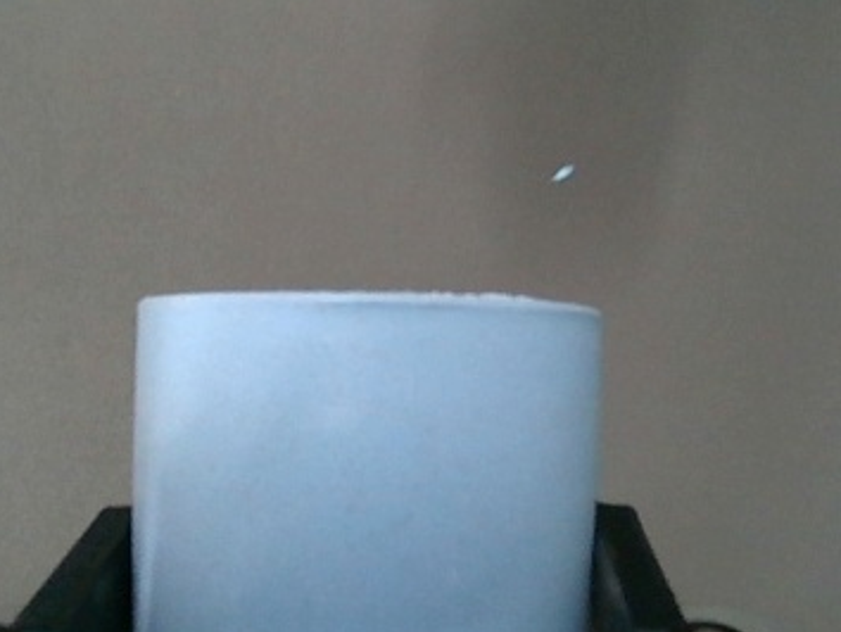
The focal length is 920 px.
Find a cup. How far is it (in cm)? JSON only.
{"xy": [369, 464], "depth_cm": 11.2}
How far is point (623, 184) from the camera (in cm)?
40.2
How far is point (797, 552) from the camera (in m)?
0.426
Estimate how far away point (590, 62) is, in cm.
39.6
